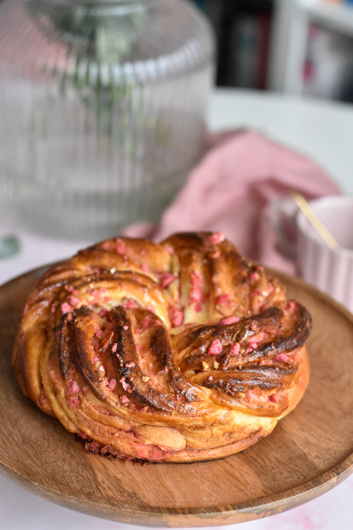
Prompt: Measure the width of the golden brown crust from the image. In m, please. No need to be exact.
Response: Around 0.20m.

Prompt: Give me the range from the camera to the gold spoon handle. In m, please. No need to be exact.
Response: Around 0.91m.

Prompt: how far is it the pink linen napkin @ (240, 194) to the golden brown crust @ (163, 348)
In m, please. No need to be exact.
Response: Around 0.42m.

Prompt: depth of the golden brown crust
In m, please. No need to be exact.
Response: Around 0.65m.

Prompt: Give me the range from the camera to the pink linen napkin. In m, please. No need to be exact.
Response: Around 1.04m.

